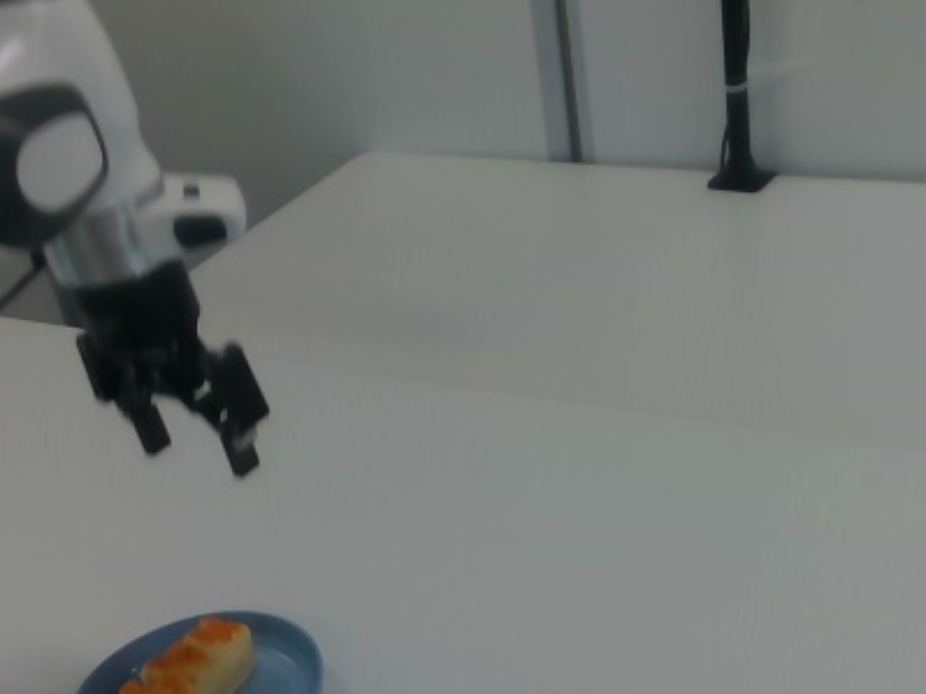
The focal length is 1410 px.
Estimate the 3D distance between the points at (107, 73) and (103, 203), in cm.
7.8
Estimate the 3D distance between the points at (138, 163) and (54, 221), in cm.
9.8
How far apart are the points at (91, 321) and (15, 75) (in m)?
0.19
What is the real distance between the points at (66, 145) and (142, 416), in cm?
27.3
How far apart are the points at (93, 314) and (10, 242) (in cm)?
13.5
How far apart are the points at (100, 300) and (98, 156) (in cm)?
11.5
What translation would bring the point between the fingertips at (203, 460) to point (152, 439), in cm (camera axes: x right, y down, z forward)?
-4.1, -1.6, 1.3
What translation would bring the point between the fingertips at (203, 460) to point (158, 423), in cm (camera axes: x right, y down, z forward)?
-3.7, -2.8, 1.6
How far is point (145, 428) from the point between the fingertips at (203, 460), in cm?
5.0
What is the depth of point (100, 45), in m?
0.85
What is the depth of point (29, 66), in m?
0.81
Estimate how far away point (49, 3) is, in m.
0.82
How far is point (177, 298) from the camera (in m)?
0.94
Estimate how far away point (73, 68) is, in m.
0.83
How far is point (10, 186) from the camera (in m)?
0.78
